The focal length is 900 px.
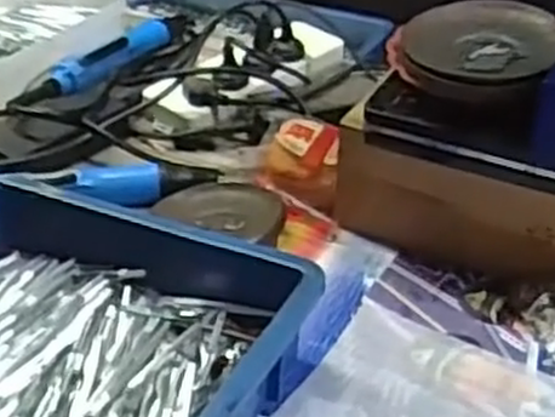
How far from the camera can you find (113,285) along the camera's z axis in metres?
0.659

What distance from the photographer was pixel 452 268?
72.1cm

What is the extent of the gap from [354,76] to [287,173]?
7.54 inches

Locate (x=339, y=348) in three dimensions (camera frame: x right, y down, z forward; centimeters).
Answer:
(4.5, 10.1, 64.2)

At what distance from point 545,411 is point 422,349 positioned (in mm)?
98

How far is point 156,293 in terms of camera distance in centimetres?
65.7

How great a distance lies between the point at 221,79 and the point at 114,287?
1.060 ft

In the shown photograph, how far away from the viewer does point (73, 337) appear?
60.4 centimetres

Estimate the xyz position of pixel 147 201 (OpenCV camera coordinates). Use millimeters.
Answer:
(-109, -5, 764)

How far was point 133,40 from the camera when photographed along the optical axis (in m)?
0.976

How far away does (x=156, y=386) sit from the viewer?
57.5cm

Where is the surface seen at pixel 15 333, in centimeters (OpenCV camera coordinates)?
(-17.6, 8.5, 60.9)

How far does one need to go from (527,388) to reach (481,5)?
0.299 metres

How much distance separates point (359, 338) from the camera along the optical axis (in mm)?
653

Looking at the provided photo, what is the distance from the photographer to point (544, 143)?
0.597 metres

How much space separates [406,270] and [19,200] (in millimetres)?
308

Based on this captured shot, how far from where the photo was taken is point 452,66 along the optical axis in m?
0.663
